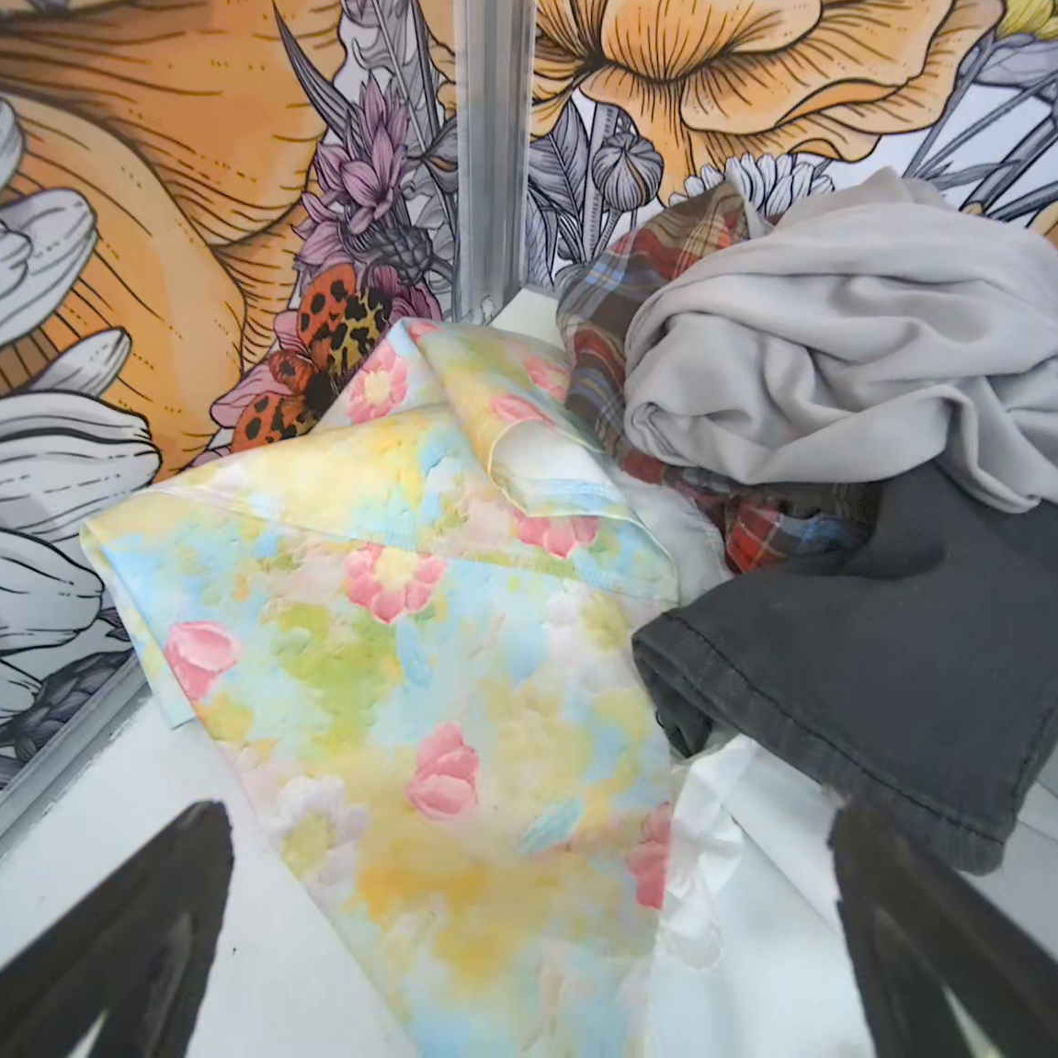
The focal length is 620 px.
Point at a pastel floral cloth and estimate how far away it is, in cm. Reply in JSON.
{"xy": [388, 588], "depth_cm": 27.2}
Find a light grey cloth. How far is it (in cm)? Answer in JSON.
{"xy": [872, 339], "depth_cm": 23.2}
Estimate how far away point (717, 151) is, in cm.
40.2
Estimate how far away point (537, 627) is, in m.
0.255
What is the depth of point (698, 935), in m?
0.194
